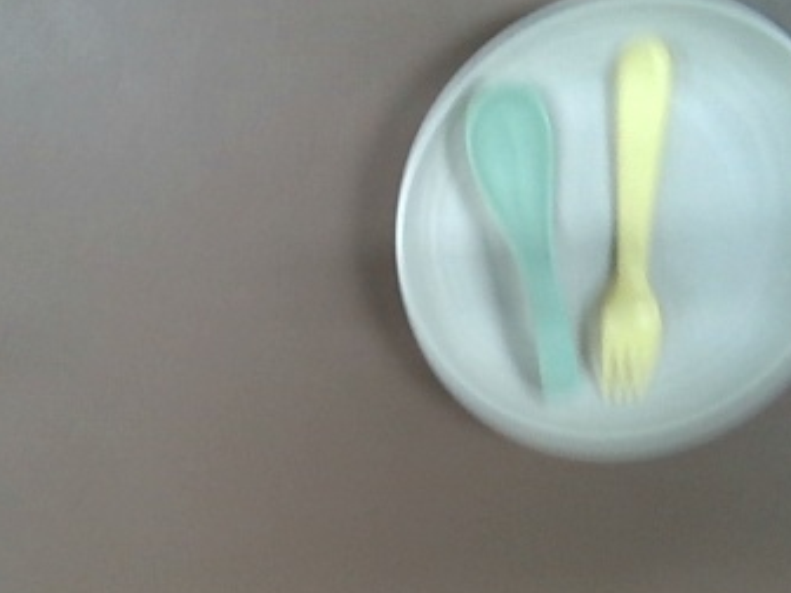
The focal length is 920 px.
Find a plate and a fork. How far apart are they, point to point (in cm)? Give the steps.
Plate: pixel (763, 189), depth ≈ 40.6 cm
Fork: pixel (627, 356), depth ≈ 42.3 cm
Difference across the image ≈ 9.4 cm
Depth difference = 42.3 − 40.6 = 1.7 cm
Distance = √(difference across the image² + depth difference²) = √(9.4² + 1.7²) = 9.6 cm
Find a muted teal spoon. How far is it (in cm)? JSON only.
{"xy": [512, 144], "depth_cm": 39.1}
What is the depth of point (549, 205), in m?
0.400
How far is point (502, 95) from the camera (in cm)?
38.3
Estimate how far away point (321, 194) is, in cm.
40.6
